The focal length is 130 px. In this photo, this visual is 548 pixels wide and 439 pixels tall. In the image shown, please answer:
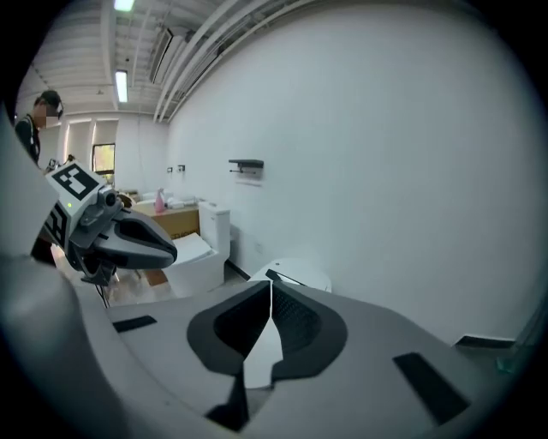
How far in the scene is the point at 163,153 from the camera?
3.219m

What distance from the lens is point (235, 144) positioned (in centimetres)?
105.5

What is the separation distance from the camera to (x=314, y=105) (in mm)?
595

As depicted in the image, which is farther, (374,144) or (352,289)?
(352,289)

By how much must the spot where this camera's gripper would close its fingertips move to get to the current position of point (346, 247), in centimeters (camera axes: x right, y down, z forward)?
(40.7, 10.8, 53.1)

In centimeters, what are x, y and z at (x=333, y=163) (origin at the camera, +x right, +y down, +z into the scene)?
(31.9, -28.6, 61.1)

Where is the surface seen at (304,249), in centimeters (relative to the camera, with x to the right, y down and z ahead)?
(20.3, 20.1, 80.0)

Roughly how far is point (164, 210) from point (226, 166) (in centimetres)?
74.2

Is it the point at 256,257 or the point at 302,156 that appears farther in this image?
the point at 256,257

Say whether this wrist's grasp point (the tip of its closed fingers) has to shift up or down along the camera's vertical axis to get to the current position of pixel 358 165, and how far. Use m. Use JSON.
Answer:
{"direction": "up", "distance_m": 0.307}

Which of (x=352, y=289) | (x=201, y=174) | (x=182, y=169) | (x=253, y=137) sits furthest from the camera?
(x=182, y=169)

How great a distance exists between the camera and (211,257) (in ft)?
3.158

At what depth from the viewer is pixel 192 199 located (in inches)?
54.46

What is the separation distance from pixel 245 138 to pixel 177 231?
3.378ft

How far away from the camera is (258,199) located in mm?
980

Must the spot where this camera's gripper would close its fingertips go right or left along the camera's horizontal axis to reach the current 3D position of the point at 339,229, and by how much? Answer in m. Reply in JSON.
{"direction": "right", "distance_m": 0.367}

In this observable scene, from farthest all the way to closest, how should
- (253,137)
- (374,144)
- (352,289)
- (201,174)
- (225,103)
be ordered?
(201,174) → (225,103) → (253,137) → (352,289) → (374,144)

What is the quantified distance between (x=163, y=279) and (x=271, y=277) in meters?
1.168

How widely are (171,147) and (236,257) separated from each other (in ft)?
11.641

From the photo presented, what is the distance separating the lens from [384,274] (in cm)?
51.7

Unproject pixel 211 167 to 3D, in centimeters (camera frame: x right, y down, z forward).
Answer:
(-72.2, -58.6, 136.9)

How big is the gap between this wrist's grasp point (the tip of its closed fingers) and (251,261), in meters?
1.131

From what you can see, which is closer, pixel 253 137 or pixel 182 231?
pixel 253 137

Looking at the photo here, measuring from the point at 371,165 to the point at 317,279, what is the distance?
632 mm

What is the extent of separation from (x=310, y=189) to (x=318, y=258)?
16.63 inches

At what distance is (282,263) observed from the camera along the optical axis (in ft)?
2.410

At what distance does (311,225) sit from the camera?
750mm
